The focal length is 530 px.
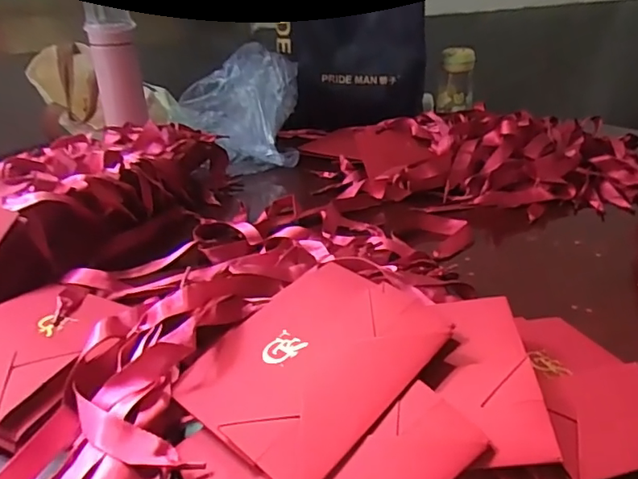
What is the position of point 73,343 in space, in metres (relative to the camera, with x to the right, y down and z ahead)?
(-0.201, 0.086, 0.445)

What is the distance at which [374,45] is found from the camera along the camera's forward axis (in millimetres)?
1051

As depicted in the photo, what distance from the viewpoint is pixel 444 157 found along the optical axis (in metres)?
0.737

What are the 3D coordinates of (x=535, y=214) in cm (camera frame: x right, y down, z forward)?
(28.1, -3.2, 68.2)

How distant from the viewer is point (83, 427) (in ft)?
1.126

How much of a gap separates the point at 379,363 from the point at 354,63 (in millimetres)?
854

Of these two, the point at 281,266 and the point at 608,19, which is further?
the point at 608,19

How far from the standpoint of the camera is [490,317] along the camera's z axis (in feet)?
1.200

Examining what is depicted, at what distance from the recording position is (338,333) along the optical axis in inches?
13.93

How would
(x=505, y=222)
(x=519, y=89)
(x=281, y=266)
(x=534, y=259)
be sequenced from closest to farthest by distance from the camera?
(x=281, y=266) < (x=534, y=259) < (x=505, y=222) < (x=519, y=89)

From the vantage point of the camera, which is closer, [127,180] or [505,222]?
[127,180]

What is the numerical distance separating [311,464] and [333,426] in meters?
0.024

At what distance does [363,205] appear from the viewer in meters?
0.737

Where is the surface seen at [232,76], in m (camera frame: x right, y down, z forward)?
(-0.149, -0.282, 0.926)

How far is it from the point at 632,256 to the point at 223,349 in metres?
0.458

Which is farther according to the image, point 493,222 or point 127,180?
point 493,222

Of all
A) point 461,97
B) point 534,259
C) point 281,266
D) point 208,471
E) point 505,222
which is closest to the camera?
point 208,471

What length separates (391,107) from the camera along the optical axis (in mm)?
1089

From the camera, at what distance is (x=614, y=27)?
2.184 meters

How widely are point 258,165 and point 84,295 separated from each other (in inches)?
18.04

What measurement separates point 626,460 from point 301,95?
0.943 metres

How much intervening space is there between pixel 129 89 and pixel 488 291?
65.2cm

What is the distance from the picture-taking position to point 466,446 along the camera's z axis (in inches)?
10.93
